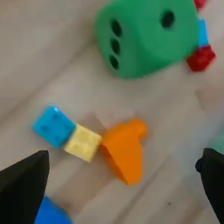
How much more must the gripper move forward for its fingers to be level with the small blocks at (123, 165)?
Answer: Roughly 12.2cm.
